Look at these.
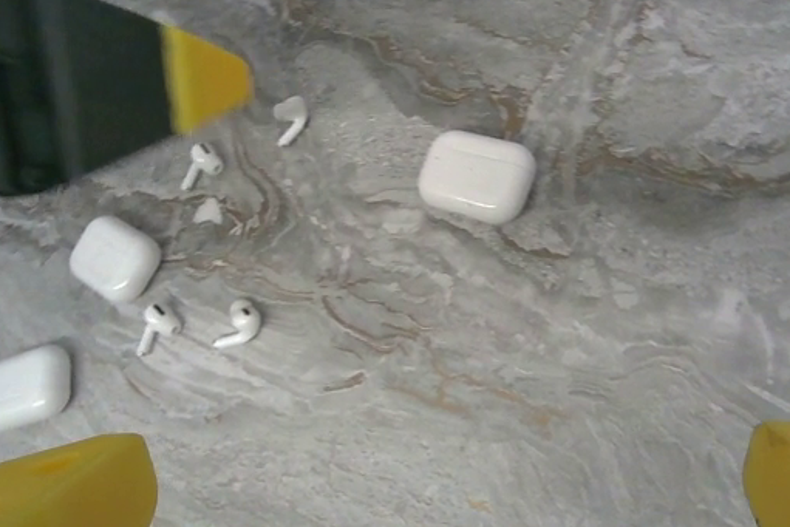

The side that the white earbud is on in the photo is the left.
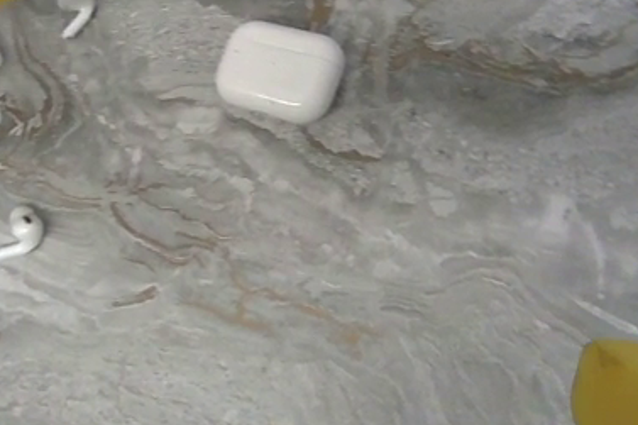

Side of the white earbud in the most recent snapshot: left.
